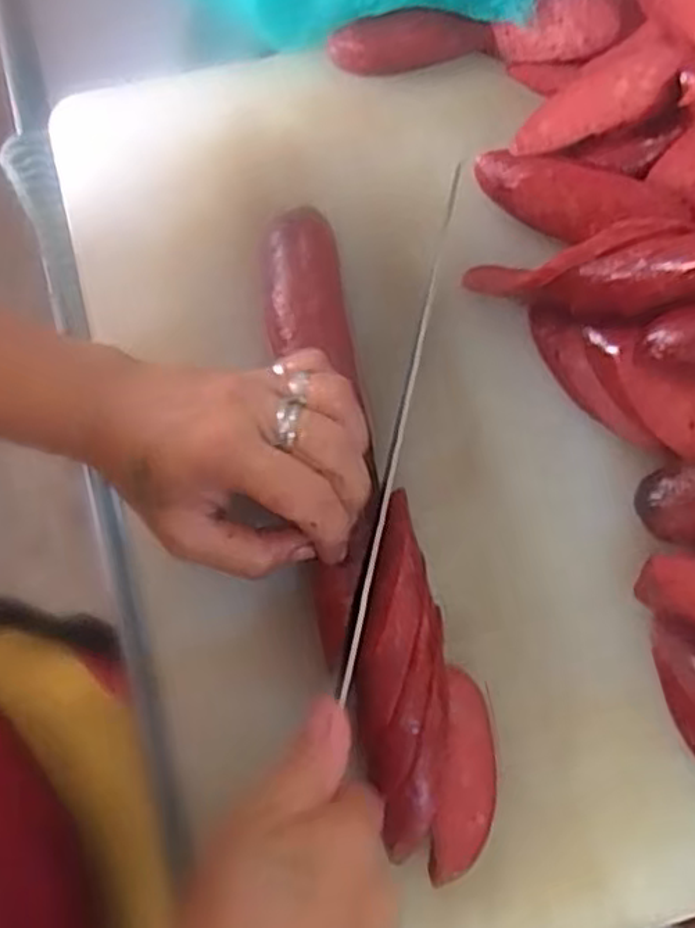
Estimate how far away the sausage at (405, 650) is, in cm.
36.0
